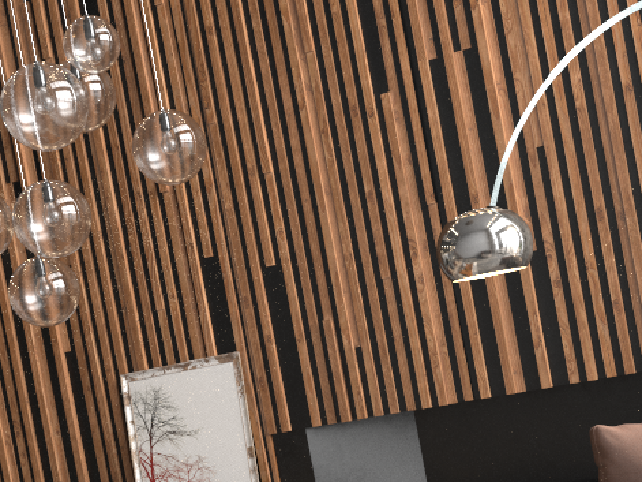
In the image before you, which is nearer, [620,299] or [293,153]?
[620,299]

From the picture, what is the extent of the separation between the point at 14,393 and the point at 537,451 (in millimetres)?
2919

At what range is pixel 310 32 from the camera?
5.99 meters

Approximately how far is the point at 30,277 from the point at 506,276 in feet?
8.05

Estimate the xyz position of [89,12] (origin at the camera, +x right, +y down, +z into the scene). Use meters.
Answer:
(-1.23, -1.19, 6.51)

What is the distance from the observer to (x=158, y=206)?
20.7 feet

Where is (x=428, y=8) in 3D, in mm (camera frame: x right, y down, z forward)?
(504, -1073, 5778)

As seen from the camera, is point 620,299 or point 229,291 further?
point 229,291

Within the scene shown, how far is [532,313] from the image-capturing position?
550 cm

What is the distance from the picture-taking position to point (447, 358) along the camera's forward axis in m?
5.68

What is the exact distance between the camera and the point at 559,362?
5.49 m

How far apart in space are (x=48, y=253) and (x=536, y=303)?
8.61 ft

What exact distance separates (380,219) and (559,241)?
875mm

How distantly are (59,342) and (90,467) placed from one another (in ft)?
2.33

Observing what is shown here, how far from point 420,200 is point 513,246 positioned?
193 cm

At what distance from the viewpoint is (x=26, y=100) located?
321 centimetres

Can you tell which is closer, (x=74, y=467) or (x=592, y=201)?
(x=592, y=201)

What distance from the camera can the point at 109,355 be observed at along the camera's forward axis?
252 inches

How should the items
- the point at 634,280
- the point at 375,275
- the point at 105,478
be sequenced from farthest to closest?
the point at 105,478 → the point at 375,275 → the point at 634,280

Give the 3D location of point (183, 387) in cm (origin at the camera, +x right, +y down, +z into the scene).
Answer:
(-72, 76, 619)

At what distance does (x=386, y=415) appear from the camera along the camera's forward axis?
20.2ft

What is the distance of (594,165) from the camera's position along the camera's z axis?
17.8ft

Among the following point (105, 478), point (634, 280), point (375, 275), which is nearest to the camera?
point (634, 280)
